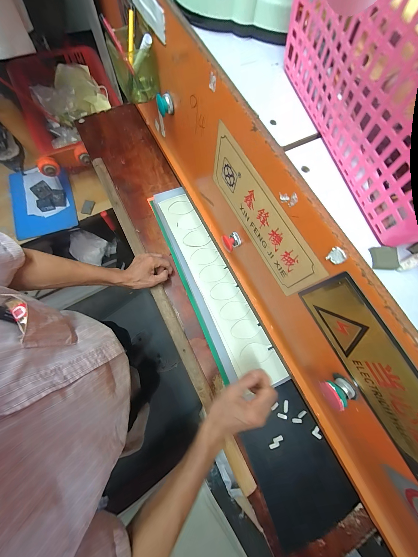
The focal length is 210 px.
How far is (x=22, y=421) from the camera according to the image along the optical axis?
0.648ft

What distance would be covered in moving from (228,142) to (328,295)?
26.1 cm

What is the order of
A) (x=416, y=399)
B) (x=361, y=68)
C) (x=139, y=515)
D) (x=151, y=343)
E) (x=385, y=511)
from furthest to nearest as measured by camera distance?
(x=151, y=343) → (x=385, y=511) → (x=139, y=515) → (x=416, y=399) → (x=361, y=68)

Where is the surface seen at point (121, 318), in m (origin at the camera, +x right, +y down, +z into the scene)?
(-0.599, 0.275, 1.454)

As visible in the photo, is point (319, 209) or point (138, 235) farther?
point (138, 235)

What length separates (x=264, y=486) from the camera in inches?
19.19

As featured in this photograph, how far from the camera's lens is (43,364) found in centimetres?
25.7

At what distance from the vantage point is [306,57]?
0.793 feet

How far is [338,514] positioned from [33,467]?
0.633 meters

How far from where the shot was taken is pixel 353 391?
306 millimetres

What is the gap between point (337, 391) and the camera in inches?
11.85

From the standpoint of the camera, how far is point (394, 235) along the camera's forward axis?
209 millimetres

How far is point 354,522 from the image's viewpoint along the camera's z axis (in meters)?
0.474

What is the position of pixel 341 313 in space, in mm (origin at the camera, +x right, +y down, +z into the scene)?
(160, 42, 256)

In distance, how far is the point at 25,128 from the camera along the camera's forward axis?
2.717 ft

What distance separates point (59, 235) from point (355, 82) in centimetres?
147.4

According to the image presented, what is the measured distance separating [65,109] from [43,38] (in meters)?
0.535

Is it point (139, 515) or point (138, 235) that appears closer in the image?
point (139, 515)

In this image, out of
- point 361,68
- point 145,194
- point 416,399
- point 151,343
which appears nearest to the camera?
point 361,68

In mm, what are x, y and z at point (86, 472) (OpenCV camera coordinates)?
(-145, 229, 250)

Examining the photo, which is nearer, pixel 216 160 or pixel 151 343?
pixel 216 160

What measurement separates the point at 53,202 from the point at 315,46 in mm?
953

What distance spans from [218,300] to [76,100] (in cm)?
102.3
